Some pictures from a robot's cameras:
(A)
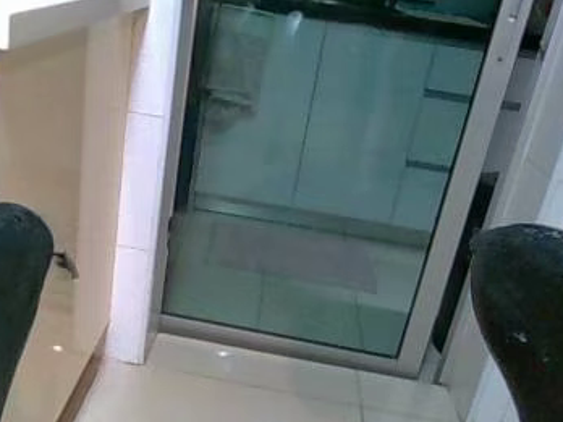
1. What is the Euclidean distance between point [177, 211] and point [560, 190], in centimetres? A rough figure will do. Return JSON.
{"result_cm": 71}
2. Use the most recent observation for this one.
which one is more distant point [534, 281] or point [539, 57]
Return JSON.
{"result": "point [539, 57]"}
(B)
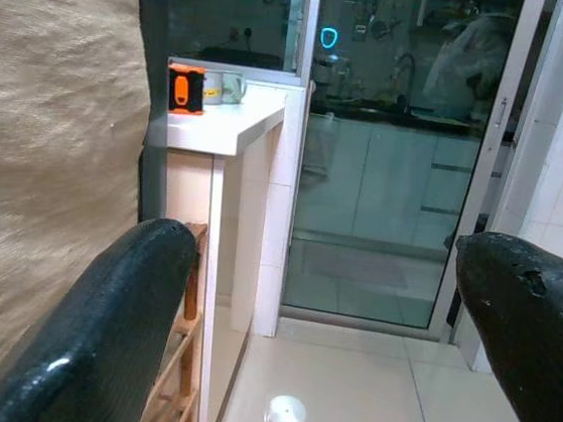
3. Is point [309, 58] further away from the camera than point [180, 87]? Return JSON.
{"result": true}
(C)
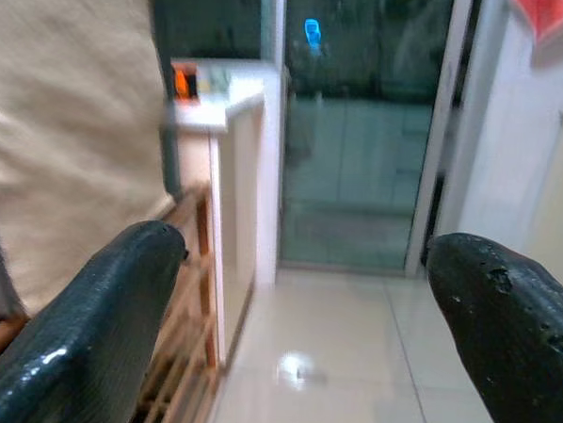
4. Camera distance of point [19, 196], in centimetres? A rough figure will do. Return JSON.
{"result_cm": 34}
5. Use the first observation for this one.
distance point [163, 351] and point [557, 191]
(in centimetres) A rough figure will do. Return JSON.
{"result_cm": 80}
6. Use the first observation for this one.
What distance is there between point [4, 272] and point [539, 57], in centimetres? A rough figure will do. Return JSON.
{"result_cm": 124}
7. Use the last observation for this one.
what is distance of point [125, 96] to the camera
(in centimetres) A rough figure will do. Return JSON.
{"result_cm": 49}
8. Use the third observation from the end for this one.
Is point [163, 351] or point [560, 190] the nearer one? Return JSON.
{"result": "point [560, 190]"}
